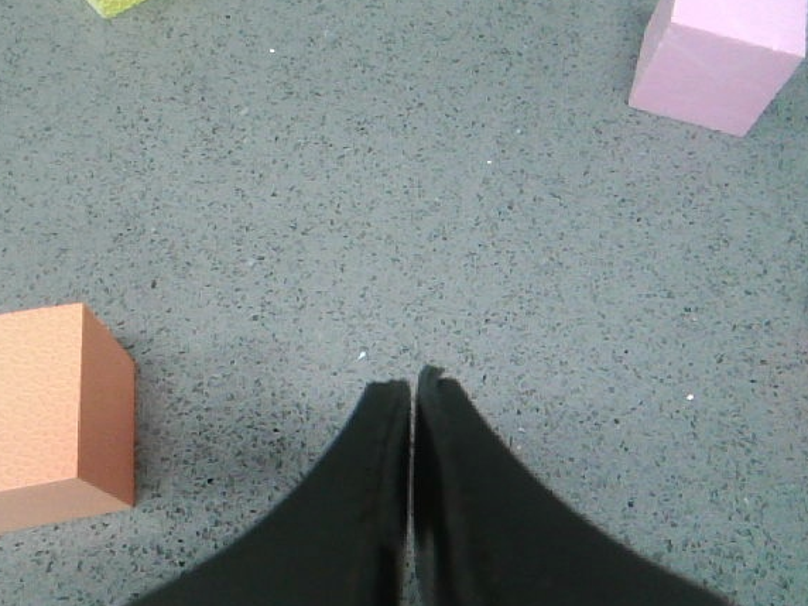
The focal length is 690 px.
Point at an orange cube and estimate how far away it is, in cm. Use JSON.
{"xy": [45, 373], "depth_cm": 22.7}
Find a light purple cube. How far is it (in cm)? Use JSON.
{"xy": [726, 31], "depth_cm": 32.2}
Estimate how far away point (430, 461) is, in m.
0.097
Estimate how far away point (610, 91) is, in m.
0.380
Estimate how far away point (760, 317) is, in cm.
32.0
